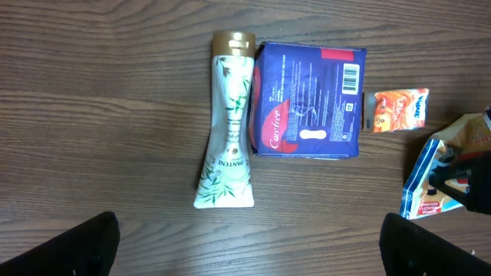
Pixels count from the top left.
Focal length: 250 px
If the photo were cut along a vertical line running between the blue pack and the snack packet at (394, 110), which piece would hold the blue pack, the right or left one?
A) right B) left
B

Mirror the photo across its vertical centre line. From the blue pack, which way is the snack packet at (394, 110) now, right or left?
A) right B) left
B

